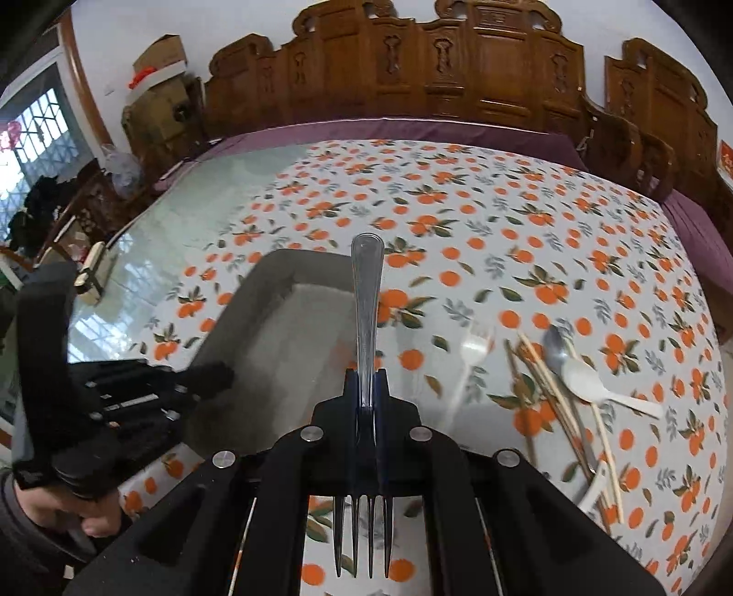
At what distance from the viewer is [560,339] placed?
0.219m

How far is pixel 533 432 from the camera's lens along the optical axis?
0.184 meters

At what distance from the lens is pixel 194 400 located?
14.7cm

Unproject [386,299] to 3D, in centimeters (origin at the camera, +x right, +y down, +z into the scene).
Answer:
(2.2, -1.0, 28.8)

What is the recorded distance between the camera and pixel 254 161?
0.635m

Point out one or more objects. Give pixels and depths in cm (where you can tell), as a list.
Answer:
- white spoon (591, 385): 18.0 cm
- steel spoon (557, 349): 21.5 cm
- steel fork (367, 294)

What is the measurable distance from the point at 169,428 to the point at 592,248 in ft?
1.545

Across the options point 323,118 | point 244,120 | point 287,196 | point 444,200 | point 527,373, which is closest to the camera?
point 527,373

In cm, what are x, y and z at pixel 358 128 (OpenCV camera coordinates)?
(-2.7, -71.8, 95.7)

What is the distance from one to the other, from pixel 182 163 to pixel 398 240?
63.26 inches

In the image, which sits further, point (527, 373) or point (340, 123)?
point (340, 123)

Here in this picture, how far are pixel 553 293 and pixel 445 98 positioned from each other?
3.486 ft

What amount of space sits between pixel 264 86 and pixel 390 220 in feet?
4.828

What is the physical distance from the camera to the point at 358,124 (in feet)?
3.245

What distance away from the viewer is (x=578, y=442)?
0.166 metres

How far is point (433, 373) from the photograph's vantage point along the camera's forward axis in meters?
0.233

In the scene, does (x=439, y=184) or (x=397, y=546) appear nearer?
(x=397, y=546)

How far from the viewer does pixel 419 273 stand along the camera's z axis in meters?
0.302
